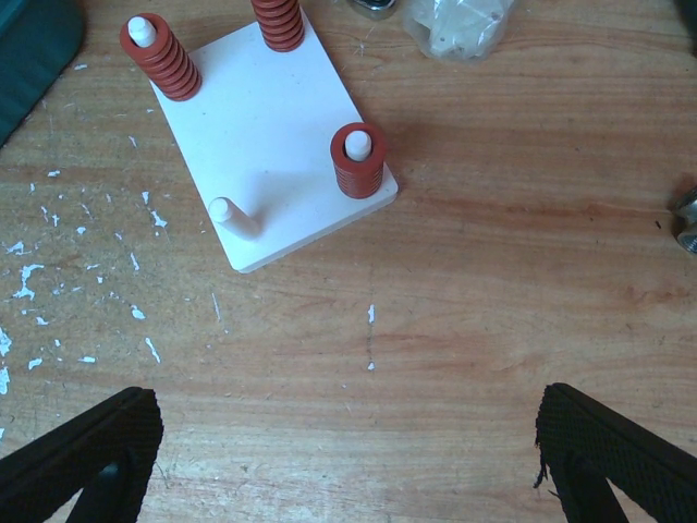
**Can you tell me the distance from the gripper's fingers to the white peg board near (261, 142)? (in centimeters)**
22.8 cm

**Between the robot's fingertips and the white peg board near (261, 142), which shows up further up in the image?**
the white peg board near (261, 142)

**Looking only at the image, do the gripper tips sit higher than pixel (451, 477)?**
yes

